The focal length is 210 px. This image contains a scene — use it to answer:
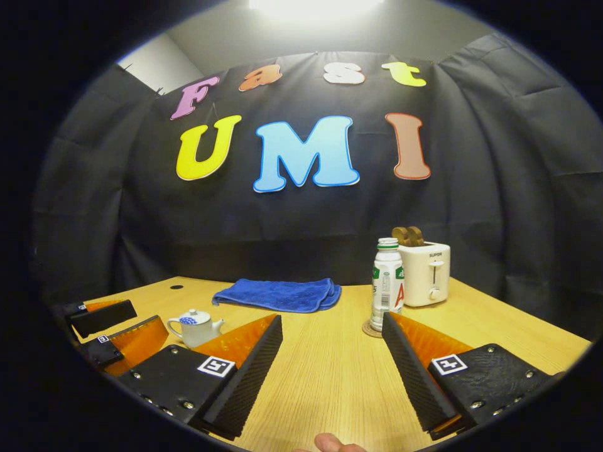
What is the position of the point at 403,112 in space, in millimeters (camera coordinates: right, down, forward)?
(382, -520, 605)

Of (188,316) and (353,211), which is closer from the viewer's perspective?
(188,316)

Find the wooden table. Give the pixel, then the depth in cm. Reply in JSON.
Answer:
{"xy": [330, 370], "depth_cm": 21.3}

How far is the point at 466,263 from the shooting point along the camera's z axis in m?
0.530

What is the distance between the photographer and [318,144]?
0.632 m

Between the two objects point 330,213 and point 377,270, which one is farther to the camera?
point 330,213

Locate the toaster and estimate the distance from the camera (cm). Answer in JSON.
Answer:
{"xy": [427, 273], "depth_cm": 36.5}

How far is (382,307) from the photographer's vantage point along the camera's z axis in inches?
11.93

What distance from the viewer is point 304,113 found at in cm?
65.6

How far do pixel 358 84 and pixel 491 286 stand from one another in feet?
3.515

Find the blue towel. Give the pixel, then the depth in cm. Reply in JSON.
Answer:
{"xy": [278, 294], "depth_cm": 50.5}

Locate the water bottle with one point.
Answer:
(387, 284)

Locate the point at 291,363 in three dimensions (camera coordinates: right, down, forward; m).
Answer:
(-0.025, 0.234, 0.237)

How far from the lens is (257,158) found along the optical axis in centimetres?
66.6

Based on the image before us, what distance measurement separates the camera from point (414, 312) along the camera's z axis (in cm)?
35.8

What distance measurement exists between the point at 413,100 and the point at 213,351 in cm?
100.2

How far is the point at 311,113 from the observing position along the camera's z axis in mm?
652

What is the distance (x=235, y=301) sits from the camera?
0.490m

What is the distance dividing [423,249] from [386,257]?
143 millimetres

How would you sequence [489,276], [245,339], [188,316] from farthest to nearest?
1. [489,276]
2. [188,316]
3. [245,339]

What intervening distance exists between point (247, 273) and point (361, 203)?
47.6 cm
